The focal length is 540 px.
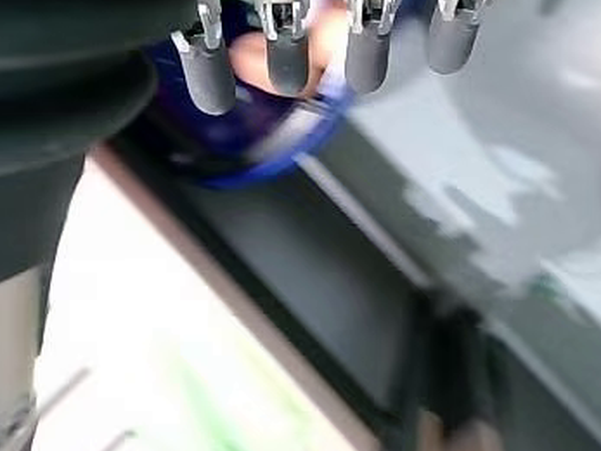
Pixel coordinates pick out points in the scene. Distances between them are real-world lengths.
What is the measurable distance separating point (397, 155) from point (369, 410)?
0.421m

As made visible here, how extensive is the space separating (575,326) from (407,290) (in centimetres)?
24.0

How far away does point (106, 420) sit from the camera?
0.571 meters

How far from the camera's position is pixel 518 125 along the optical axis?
2.243ft

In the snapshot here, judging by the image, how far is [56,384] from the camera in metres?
0.576

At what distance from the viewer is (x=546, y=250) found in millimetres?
740

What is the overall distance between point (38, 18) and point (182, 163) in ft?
1.493

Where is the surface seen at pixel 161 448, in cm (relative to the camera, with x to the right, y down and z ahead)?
(-13.9, 22.3, 56.4)

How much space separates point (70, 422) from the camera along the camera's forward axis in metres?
0.577

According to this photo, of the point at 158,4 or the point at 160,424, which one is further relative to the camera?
the point at 160,424

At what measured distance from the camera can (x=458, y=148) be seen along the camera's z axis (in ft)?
2.396

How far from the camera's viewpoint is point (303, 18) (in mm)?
152

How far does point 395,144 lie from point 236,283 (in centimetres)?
41.9

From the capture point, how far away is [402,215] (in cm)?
82.2

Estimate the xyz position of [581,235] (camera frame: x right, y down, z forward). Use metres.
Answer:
(0.365, 0.012, 0.708)

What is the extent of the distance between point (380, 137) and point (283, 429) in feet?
1.474

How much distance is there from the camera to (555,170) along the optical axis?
688 millimetres

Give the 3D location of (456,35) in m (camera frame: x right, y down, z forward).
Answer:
(0.049, -0.060, 0.172)

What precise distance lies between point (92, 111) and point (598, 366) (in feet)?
2.876
